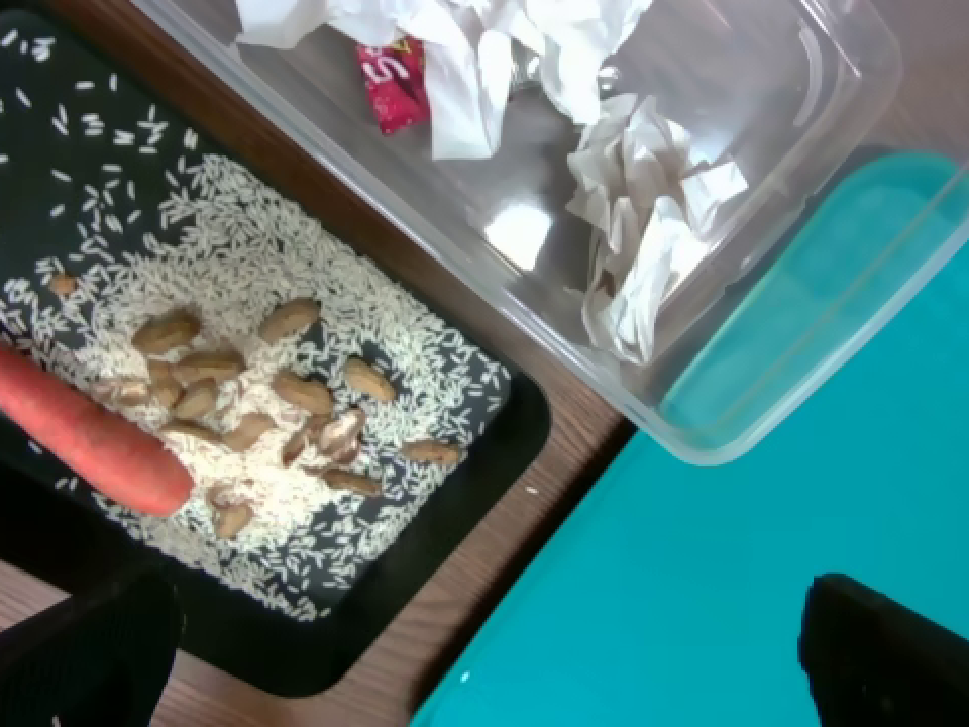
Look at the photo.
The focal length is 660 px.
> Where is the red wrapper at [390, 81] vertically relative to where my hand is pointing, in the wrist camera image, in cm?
A correction of 6.1 centimetres up.
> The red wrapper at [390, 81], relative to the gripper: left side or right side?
Easy: left.
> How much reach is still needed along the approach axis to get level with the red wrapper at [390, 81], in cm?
17.6 centimetres ahead.
